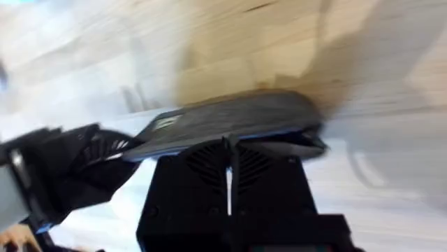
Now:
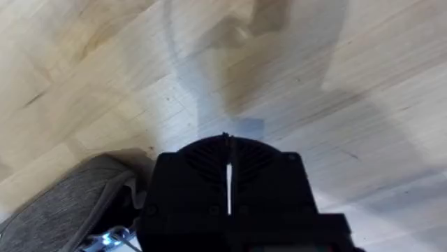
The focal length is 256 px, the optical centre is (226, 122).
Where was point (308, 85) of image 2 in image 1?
out of view
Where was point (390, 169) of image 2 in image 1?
out of view
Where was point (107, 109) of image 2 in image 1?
[312, 33]
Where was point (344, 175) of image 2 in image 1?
out of view
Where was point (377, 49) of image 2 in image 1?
out of view
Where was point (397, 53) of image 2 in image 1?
out of view
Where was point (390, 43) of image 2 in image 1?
out of view
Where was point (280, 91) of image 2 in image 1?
out of view
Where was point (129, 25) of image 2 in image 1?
out of view
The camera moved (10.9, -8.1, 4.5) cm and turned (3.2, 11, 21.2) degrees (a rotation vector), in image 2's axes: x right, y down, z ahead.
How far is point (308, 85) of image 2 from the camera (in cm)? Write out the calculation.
In image 1: out of view, so can't triangulate
Estimated depth ≈ 19.7 cm
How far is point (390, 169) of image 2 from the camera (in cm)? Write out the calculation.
In image 1: out of view, so can't triangulate
Estimated depth ≈ 21.6 cm
